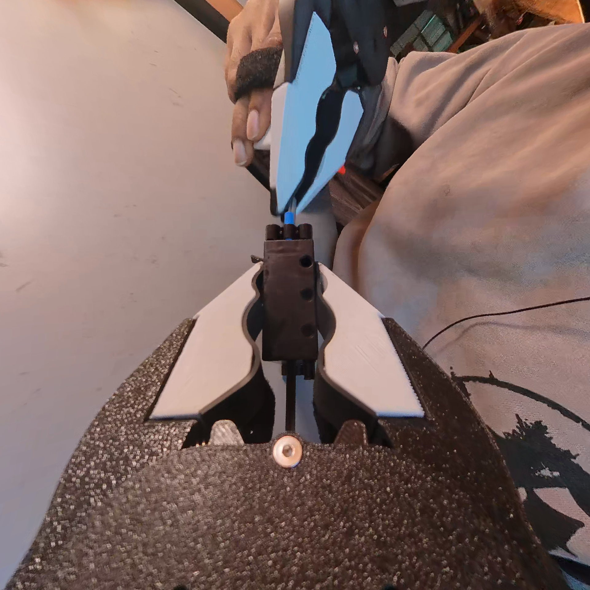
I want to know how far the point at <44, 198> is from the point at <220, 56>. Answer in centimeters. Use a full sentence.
Going straight from the point at <44, 198> to the point at <220, 56> covers 46.6 centimeters.

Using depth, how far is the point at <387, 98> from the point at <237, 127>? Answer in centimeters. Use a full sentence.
The point at <387, 98> and the point at <237, 127> sit about 29.2 centimeters from each other.

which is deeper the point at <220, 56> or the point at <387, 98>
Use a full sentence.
Comparing the point at <387, 98> and the point at <220, 56>, the more distant object is the point at <220, 56>.

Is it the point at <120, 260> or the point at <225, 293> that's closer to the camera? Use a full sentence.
In the comparison between the point at <120, 260> and the point at <225, 293>, the closer to the camera is the point at <225, 293>.

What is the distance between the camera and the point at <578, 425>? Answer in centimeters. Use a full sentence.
From where the picture was taken, the point at <578, 425> is about 14.4 centimeters away.

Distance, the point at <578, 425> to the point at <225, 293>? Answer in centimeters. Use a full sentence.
The direct distance between the point at <578, 425> and the point at <225, 293> works out to 21.3 centimeters.

